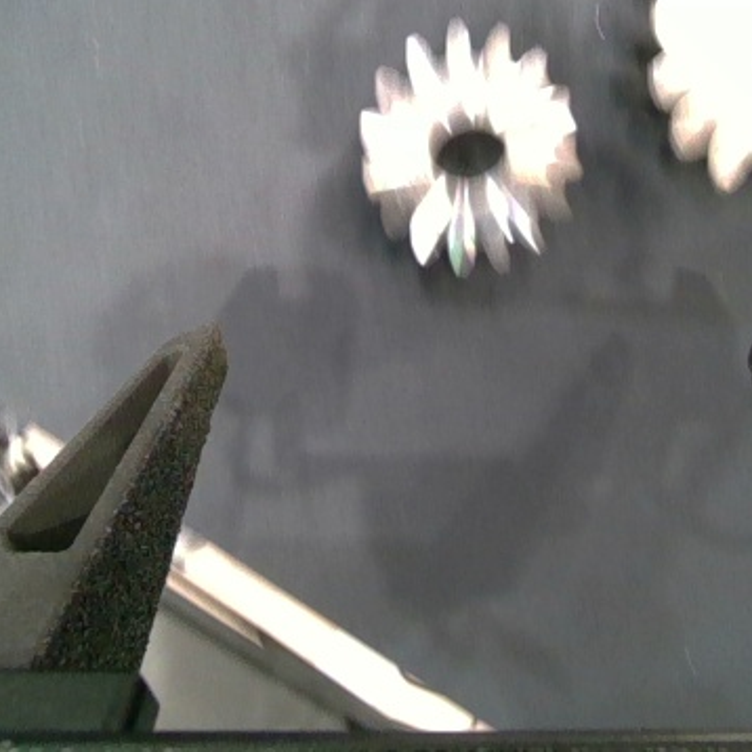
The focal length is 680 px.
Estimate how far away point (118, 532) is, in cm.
8.0
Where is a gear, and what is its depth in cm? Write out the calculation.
Pixel: (469, 124)
Endpoints: (365, 160), (571, 132)
Size in pixels = √((571 - 365)² + (160 - 132)²) = 208 px
Real size ≈ 4.0 cm
Depth = focal length · real size / size in pixels = 680 · 4.0 / 208 = 13.1 cm
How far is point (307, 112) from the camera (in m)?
0.153
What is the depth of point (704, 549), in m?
0.197
